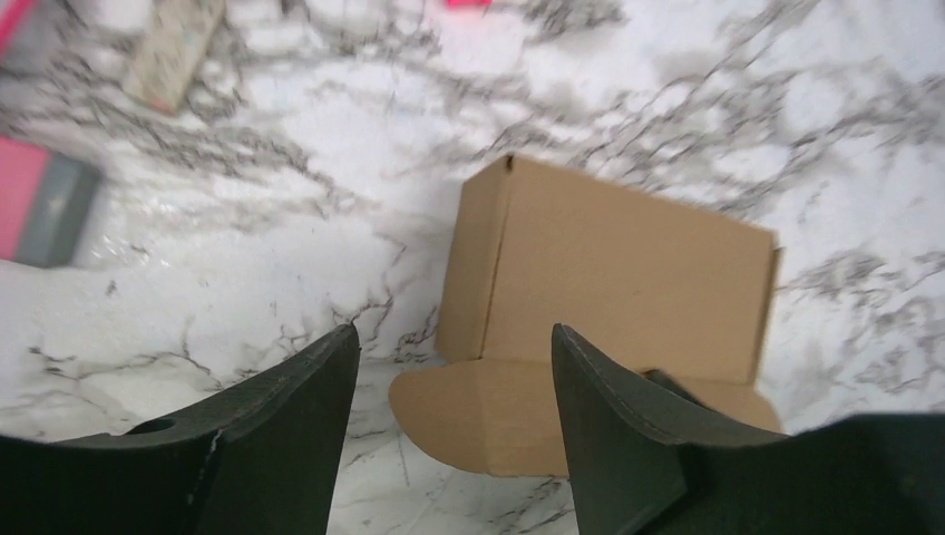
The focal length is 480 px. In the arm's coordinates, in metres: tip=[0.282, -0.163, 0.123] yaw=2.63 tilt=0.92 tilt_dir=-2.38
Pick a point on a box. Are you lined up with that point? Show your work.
Box: pixel (588, 255)
Spot straight below the gripper: (386, 308)
Gap right in the image ≈ 0.084 m
Gap up in the image ≈ 0.026 m
Image right, in the arm's axes = (cos(yaw), sin(yaw)) = (cos(2.63), sin(2.63)) = (-0.872, 0.490)
Image up, in the arm's axes = (-sin(yaw), cos(yaw)) = (-0.490, -0.872)
Move = gap right × image right + gap up × image up = 0.084 × (-0.872, 0.490) + 0.026 × (-0.490, -0.872) = (-0.086, 0.018) m
Target = tip + move = (0.282, -0.163) + (-0.086, 0.018) = (0.196, -0.145) m
Distance to move = √((-0.086)² + 0.018²) = 0.088 m
Lined up (within 0.02 m)? 0.088 ≥ 0.02, so no
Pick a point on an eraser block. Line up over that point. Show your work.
Eraser block: pixel (47, 181)
Spot straight below the gripper: (386, 308)
Gap right in the image ≈ -0.130 m
Gap up in the image ≈ 0.052 m
Image right, in the arm's axes = (cos(yaw), sin(yaw)) = (cos(2.63), sin(2.63)) = (-0.872, 0.490)
Image up, in the arm's axes = (-sin(yaw), cos(yaw)) = (-0.490, -0.872)
Move = gap right × image right + gap up × image up = -0.130 × (-0.872, 0.490) + 0.052 × (-0.490, -0.872) = (0.088, -0.109) m
Target = tip + move = (0.282, -0.163) + (0.088, -0.109) = (0.370, -0.272) m
Distance to move = √(0.088² + (-0.109)²) = 0.140 m
Lined up already (within 0.02 m)? 0.140 ≥ 0.02, so no
